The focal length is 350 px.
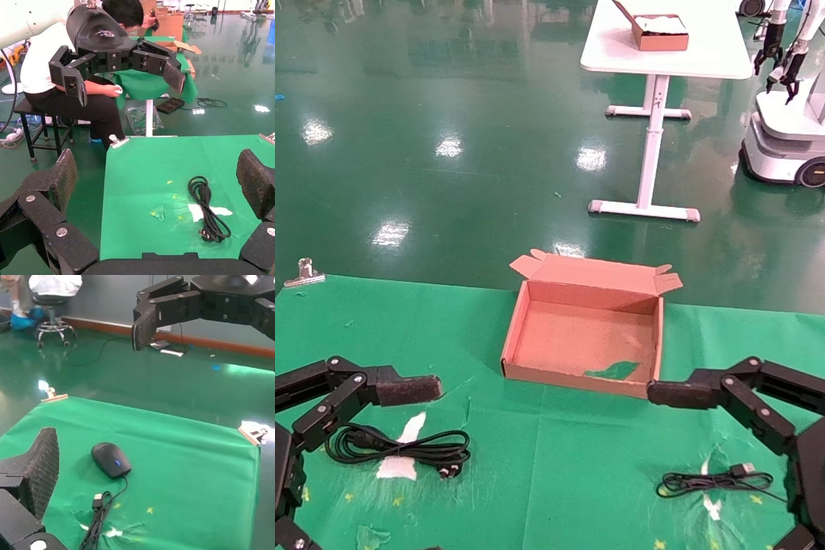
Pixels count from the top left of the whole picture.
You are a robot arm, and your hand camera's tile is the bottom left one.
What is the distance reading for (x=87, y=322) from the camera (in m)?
3.761

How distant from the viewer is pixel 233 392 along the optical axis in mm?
2616

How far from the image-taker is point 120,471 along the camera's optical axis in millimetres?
725

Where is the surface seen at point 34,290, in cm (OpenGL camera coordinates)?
(-94.2, 113.1, -329.8)

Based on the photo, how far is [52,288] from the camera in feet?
10.744

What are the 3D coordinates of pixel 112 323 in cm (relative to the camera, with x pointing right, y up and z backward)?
(-25.8, 91.5, -364.1)

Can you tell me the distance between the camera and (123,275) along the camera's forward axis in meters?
3.326

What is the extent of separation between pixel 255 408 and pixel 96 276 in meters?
2.050

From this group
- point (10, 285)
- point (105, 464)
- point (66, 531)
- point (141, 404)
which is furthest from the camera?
point (10, 285)

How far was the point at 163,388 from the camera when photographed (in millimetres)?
2657

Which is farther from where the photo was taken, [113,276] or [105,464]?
[113,276]

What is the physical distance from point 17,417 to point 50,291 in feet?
4.904

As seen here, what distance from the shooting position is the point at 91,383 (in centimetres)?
273.3

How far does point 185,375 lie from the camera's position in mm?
2851

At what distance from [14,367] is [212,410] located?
5.480ft

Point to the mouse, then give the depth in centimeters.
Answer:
(111, 460), 73.3 centimeters

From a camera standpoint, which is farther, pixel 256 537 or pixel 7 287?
pixel 7 287

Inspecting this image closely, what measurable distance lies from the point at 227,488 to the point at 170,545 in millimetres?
186
